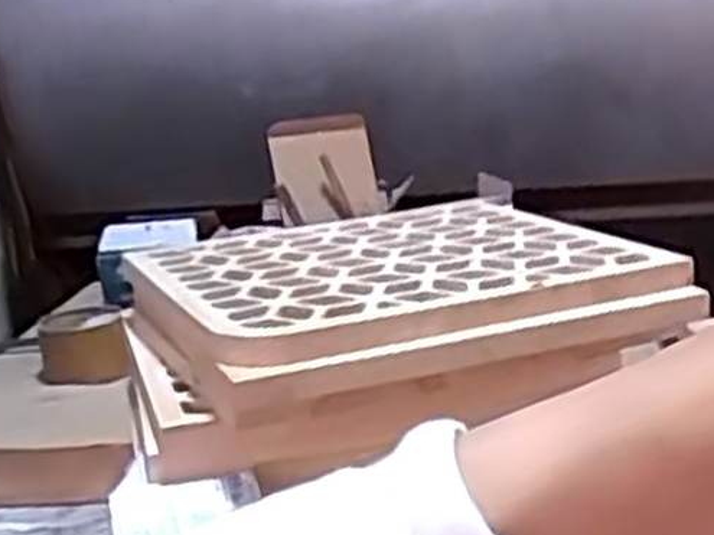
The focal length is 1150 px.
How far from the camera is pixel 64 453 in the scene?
1.001m

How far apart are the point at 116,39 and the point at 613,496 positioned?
2.600 metres

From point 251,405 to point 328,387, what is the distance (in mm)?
42

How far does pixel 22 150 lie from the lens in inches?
105.83

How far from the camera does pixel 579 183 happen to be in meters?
2.425

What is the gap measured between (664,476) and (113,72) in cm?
261.7

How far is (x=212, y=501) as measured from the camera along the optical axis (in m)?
0.636

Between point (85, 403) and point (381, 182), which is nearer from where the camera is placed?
point (85, 403)

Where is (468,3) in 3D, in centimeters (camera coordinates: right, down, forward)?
(20.8, -49.3, 214.5)

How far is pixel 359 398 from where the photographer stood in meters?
0.629

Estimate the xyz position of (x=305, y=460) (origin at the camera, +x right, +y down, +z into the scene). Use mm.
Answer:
(-30, 111, 660)

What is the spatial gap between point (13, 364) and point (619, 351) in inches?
38.34

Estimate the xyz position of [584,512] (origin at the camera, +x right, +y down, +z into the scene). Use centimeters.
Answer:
(4.6, 5.0, 23.3)

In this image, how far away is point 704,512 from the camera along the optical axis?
0.242 metres

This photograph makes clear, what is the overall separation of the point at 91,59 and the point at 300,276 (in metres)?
2.113

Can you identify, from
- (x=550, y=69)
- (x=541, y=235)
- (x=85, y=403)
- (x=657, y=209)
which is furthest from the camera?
(x=657, y=209)

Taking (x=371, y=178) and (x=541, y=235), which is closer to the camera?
(x=541, y=235)

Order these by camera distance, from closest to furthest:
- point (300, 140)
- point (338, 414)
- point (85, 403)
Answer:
point (338, 414)
point (85, 403)
point (300, 140)

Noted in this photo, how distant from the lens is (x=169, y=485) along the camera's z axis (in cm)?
63.8

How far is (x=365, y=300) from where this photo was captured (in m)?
0.665

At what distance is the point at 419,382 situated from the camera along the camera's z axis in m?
0.637

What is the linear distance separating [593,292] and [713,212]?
2.038 meters

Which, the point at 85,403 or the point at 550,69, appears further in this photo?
the point at 550,69
